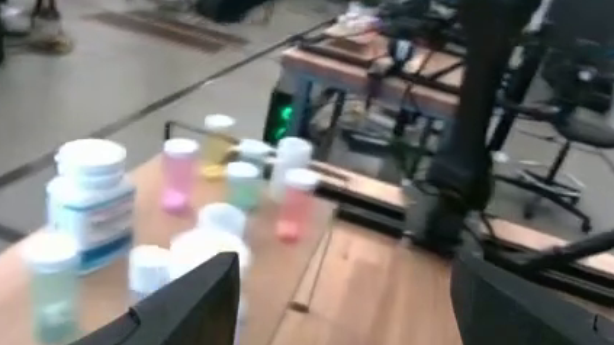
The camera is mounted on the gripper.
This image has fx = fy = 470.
need to line the fingers up with the white medicine bottle at (x=92, y=190), which way, left or right?
Left.
find the forward offset of the white medicine bottle at (x=92, y=190) from the fingertips along the gripper's pointing direction
Say it as you would aloud.
Nineteen centimetres.
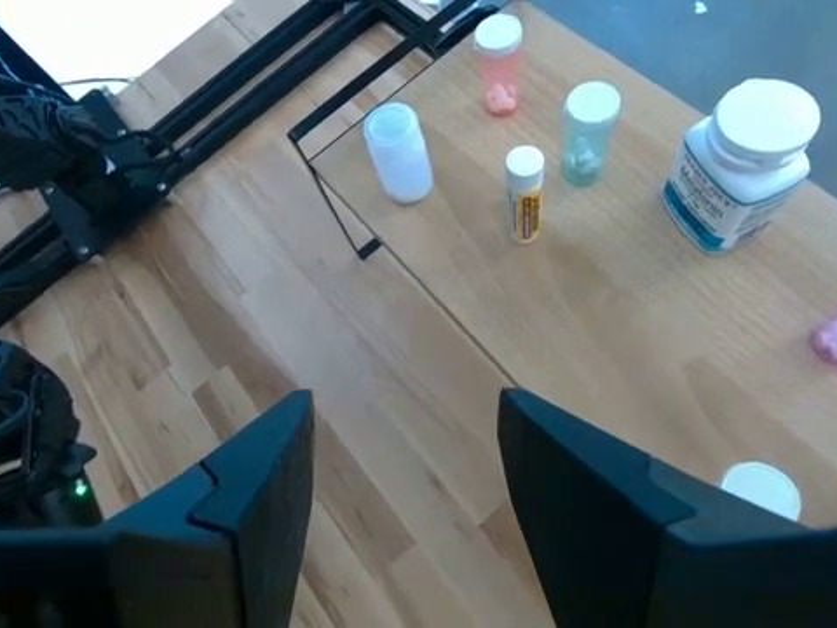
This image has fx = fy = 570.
need to line the fingers up with the white cap at (x=499, y=32), which way, left or right?
Right.
find the forward offset of the white cap at (x=499, y=32) from the fingertips along the gripper's pointing direction
Say it as you would aloud.
Twenty-seven centimetres.
